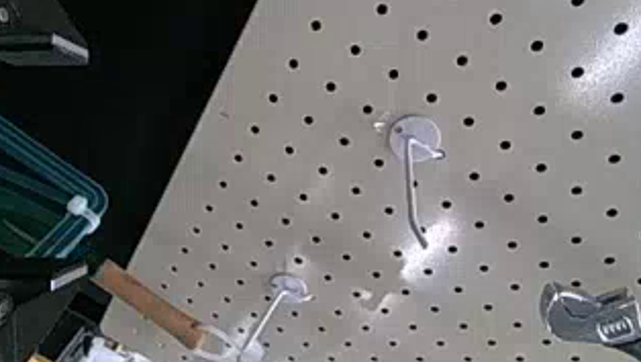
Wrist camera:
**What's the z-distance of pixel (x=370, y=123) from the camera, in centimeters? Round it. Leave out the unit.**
31

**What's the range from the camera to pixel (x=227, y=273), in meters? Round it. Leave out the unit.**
0.40

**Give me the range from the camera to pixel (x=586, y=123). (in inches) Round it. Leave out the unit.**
11

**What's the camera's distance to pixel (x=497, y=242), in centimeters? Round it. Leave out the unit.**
34

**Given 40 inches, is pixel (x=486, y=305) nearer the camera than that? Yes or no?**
yes

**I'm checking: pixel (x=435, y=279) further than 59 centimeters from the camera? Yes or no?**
no

